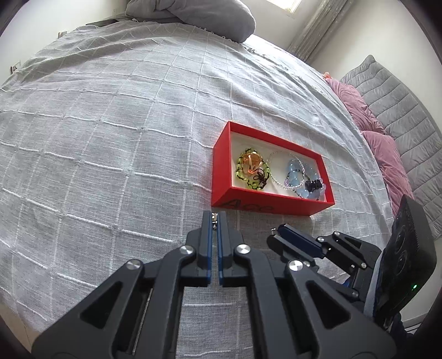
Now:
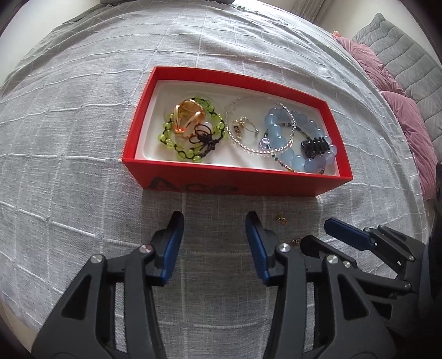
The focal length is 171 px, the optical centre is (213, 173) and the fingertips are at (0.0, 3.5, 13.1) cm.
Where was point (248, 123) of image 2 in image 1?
[279, 169]
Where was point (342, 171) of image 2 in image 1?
[327, 199]
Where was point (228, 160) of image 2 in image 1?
[271, 191]
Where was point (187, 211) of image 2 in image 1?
[240, 222]
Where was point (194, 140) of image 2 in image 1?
[255, 178]
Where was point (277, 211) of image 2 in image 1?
[289, 224]
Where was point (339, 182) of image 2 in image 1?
[324, 206]
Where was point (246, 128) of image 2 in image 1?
[278, 172]
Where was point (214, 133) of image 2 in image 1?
[264, 174]
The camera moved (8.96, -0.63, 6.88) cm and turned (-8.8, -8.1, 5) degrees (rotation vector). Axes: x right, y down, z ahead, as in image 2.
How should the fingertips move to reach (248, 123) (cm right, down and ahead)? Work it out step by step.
Same point in image 1: (279, 169)
Lens distortion: too large to triangulate
Depth ~ 13.4 cm
Right of the camera ~ 2.9 cm
Down from the camera ~ -4.1 cm
From the fingertips = (right, down, depth) - fingertips = (2.9, -4.1, 13.4) - (0.0, 3.5, 13.1) = (2.9, -7.6, 0.3) cm
Would closing now pinch that exact spot? no
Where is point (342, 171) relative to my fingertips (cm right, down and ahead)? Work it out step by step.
Same point in image 1: (327, 199)
Lens distortion: too large to triangulate
Depth ~ 12.4 cm
Right of the camera ~ 11.8 cm
Down from the camera ~ -0.2 cm
From the fingertips = (right, down, depth) - fingertips = (11.8, -0.2, 12.4) - (0.0, 3.5, 13.1) = (11.8, -3.7, -0.7) cm
Would closing now pinch that exact spot? no
